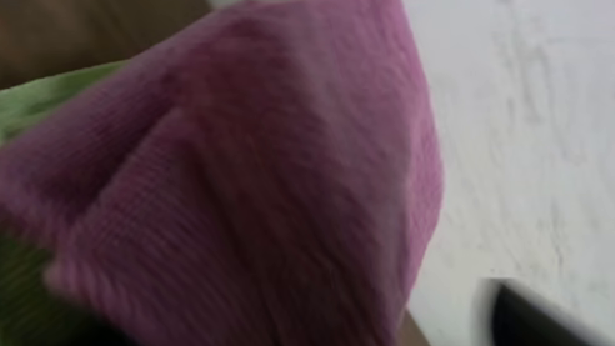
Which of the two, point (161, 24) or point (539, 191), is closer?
point (161, 24)

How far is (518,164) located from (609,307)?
16.4cm

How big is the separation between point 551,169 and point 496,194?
0.139 ft

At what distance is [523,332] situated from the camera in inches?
2.75

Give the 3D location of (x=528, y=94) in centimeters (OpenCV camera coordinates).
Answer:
(12.8, -4.6, 22.6)

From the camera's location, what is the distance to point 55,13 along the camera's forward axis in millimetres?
179

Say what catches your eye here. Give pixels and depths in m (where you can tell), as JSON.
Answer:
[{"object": "purple cloth", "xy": [269, 180]}, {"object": "white wall", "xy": [580, 79], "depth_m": 0.208}]

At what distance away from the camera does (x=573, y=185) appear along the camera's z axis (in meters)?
0.255

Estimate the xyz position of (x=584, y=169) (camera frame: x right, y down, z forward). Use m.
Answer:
(0.175, -0.002, 0.244)

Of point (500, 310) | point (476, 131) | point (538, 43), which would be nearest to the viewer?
point (500, 310)

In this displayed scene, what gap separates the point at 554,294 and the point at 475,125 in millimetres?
182

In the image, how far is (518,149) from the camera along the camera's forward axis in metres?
0.254

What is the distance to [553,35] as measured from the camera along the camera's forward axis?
0.652ft

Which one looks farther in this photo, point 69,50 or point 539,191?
point 539,191

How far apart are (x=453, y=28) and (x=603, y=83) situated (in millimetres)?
85

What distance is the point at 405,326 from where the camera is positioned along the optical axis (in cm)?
42.4

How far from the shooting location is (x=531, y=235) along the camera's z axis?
298 millimetres

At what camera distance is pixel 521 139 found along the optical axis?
24.8 cm
